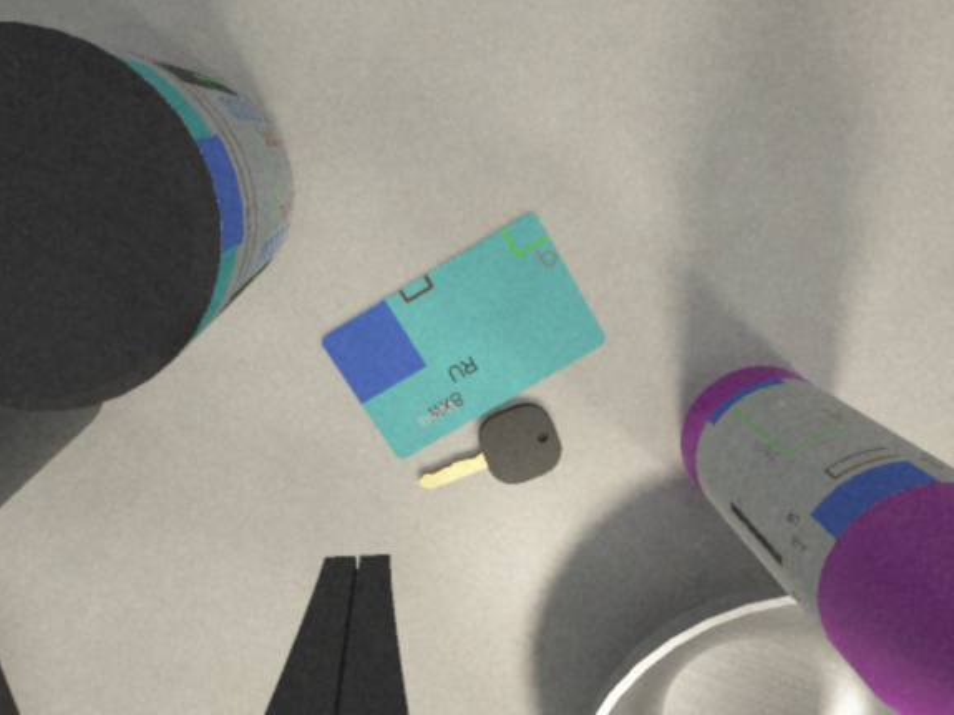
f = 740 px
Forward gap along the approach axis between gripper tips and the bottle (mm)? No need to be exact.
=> Still 20 mm.
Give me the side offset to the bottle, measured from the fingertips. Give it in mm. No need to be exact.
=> Estimate: 115 mm right.
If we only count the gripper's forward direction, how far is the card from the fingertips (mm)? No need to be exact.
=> 108 mm or so.
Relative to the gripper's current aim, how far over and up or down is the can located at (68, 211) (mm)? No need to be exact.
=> I'd say 52 mm left and 81 mm up.
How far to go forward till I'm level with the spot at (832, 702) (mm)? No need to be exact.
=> Roughly 100 mm ahead of the tips.
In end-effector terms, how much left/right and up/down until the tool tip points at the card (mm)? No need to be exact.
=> Roughly 31 mm right and 22 mm up.
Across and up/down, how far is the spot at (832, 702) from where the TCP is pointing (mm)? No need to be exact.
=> 179 mm right and 128 mm down should do it.
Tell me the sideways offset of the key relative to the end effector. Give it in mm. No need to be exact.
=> Just about 47 mm right.
